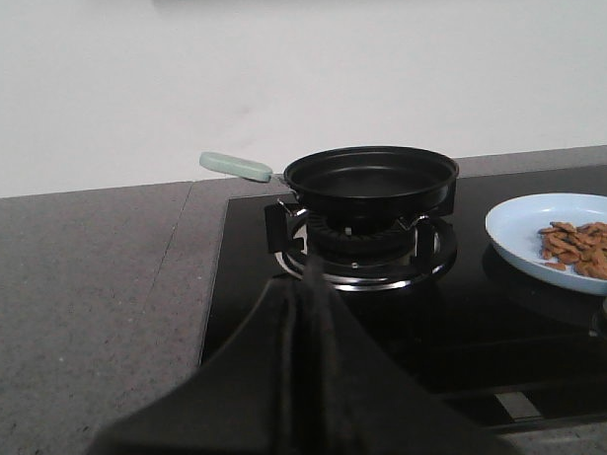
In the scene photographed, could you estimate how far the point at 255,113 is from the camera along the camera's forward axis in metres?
0.71

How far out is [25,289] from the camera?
1.573 feet

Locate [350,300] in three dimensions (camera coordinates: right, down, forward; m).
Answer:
(0.041, 0.062, 0.417)

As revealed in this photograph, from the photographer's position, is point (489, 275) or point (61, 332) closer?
point (61, 332)

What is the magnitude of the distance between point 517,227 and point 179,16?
0.50 meters

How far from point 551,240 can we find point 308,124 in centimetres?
38.7

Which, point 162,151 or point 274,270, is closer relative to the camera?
point 274,270

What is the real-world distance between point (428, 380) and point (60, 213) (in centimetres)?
53.6

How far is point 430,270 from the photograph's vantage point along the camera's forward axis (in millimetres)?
436

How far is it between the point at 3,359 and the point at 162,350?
12.4 cm

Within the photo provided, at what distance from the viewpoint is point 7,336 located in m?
0.41

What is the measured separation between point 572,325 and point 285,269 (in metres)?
0.25

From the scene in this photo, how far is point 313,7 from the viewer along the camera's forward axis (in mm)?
651

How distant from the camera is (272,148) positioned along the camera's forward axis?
0.74 meters

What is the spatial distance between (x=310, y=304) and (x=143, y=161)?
673mm

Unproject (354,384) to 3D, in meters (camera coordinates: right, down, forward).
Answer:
(0.008, 0.023, 0.072)

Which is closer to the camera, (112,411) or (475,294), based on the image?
(112,411)

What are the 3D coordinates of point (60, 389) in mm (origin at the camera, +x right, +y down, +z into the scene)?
(-172, 114, 352)

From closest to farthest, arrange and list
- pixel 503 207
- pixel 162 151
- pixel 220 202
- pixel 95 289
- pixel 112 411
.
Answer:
pixel 112 411, pixel 95 289, pixel 503 207, pixel 220 202, pixel 162 151

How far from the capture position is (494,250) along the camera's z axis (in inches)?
19.04

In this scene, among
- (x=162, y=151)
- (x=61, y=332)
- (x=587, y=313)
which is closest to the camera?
(x=587, y=313)

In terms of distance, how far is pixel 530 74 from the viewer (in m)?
0.72

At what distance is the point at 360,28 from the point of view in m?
0.67
